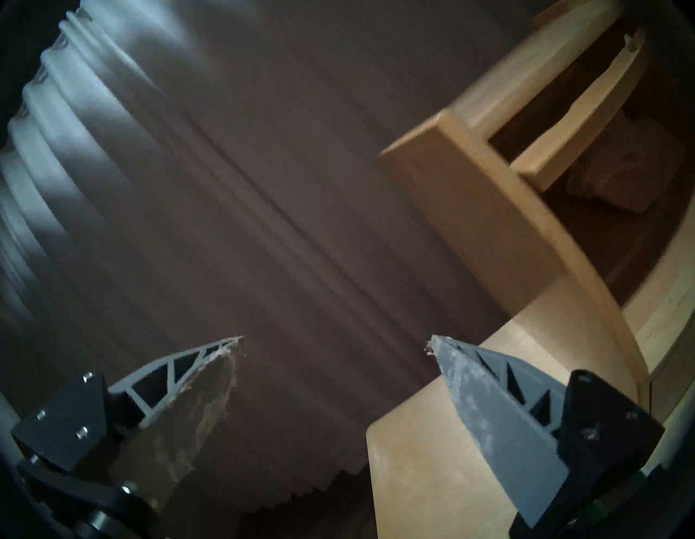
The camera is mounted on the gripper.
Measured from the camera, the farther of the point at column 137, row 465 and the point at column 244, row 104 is the point at column 244, row 104.
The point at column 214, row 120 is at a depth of 95 cm.
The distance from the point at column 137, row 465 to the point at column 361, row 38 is 120 cm.
